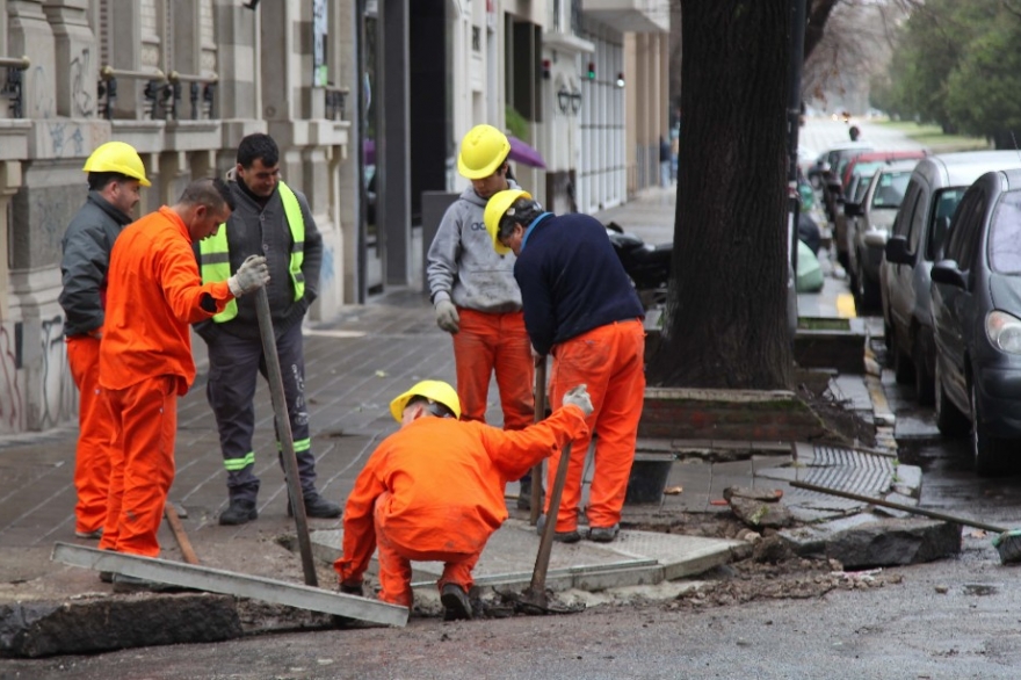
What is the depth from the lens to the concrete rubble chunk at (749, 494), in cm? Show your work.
Edges: (722, 495), (783, 494)
Actual span across the line of sight ~ 31.0 cm
Span in pixels = sqrt((783 - 722)**2 + (495 - 494)**2) = 61 px
Focal length ~ 3330 px
Depth = focal length * actual span / span in pixels = 3330 * 31.0 / 61 = 1692.3 cm
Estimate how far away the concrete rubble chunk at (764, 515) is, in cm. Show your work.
Edges: (730, 510), (792, 519)
Actual span across the line of sight ~ 30.4 cm
Span in pixels = sqrt((792 - 730)**2 + (519 - 510)**2) = 63 px
Depth = focal length * actual span / span in pixels = 3330 * 30.4 / 63 = 1606.9 cm
